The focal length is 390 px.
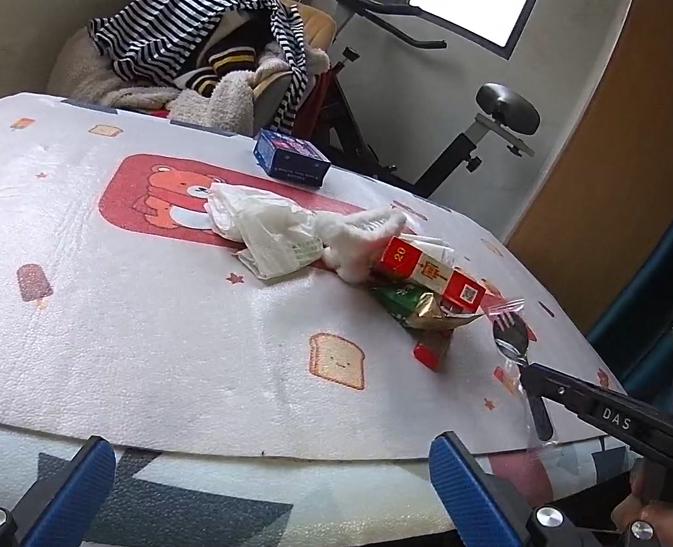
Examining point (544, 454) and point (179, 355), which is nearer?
point (179, 355)

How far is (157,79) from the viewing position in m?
0.756

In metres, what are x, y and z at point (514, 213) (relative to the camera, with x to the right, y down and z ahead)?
(0.638, -0.227, 1.273)

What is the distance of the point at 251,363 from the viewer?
21.4cm

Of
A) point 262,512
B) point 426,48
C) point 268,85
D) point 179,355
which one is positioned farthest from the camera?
point 426,48

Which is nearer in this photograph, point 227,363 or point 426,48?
point 227,363

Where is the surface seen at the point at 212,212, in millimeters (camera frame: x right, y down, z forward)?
(-98, -51, 301)

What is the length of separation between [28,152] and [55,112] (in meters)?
0.161

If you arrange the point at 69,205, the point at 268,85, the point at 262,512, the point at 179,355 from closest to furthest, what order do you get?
the point at 262,512 → the point at 179,355 → the point at 69,205 → the point at 268,85

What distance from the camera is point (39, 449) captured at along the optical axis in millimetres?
117

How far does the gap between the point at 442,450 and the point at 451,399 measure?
178mm

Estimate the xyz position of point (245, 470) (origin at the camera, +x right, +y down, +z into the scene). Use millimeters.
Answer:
(-41, 92, 161)

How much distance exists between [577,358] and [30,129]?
0.780 m

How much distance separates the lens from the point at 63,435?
0.417 ft

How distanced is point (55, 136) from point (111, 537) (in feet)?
1.415

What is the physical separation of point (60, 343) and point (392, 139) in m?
1.403

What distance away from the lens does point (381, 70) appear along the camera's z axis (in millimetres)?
1341

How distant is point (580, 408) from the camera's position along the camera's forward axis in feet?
0.648

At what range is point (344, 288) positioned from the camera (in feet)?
1.073

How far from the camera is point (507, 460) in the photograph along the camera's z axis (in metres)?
0.248

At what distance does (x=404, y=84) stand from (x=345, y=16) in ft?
1.140

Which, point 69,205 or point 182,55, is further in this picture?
point 182,55

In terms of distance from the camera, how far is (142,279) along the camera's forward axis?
229 millimetres
